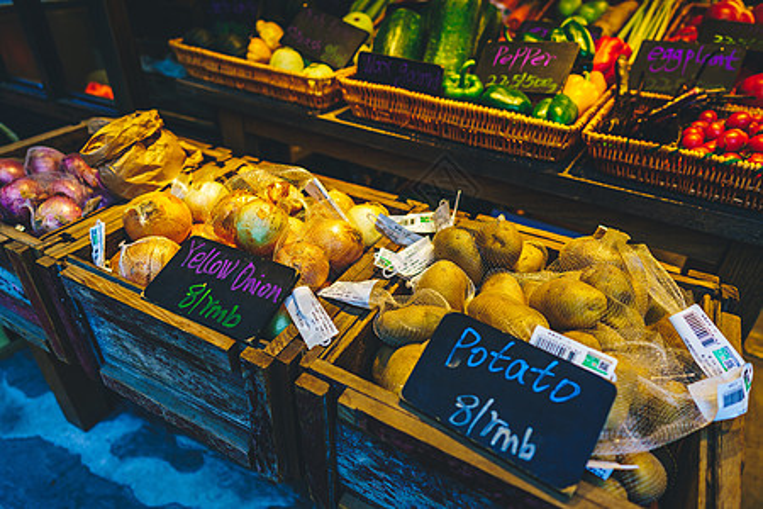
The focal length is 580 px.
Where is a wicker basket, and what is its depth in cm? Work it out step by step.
Position in the image: (465, 119)
Edges: (343, 92), (577, 143)
Apparent size = √((577 - 343)² + (143 - 92)²) = 239 px
Actual size ≈ 38.4 cm
Depth = focal length · actual size / apparent size = 580 · 38.4 / 239 = 93.2 cm
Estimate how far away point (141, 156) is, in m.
0.912
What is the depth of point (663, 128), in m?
0.864
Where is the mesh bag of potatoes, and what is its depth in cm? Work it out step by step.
Position in the image: (575, 309)
Edges: (433, 241), (707, 421)
Apparent size = √((707 - 433)² + (421 - 241)²) = 328 px
Actual size ≈ 37.4 cm
Depth = focal length · actual size / apparent size = 580 · 37.4 / 328 = 66.1 cm
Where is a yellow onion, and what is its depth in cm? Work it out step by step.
Position in the image: (156, 218)
Edges: (122, 216), (192, 219)
Apparent size = √((192 - 122)² + (219 - 216)²) = 70 px
Actual size ≈ 9.5 cm
Depth = focal length · actual size / apparent size = 580 · 9.5 / 70 = 78.7 cm
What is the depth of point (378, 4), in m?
1.319
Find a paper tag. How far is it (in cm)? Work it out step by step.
Position in the image: (575, 352)
Edges: (533, 333), (614, 370)
Apparent size = √((614 - 533)² + (370 - 333)²) = 89 px
Actual size ≈ 8.9 cm
Depth = focal length · actual size / apparent size = 580 · 8.9 / 89 = 58.0 cm
